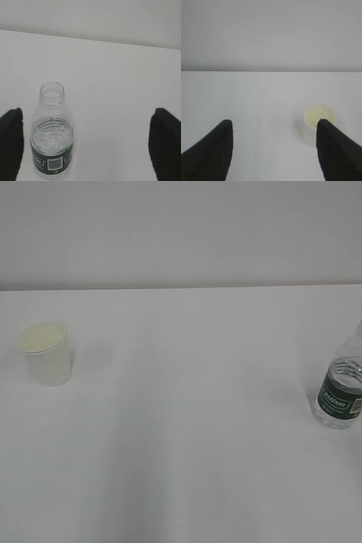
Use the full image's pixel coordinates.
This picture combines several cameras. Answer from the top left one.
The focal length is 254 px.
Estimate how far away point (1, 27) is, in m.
0.690
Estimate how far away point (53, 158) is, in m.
0.337
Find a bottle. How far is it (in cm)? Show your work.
Pixel: (51, 131)
Opposite edges: (31, 128), (73, 128)
Apparent size = 73 - 31 = 42 px
Physical size ≈ 5.4 cm
Depth = focal length * physical size / apparent size = 254 * 5.4 / 42 = 32.7 cm
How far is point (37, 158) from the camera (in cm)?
34.7
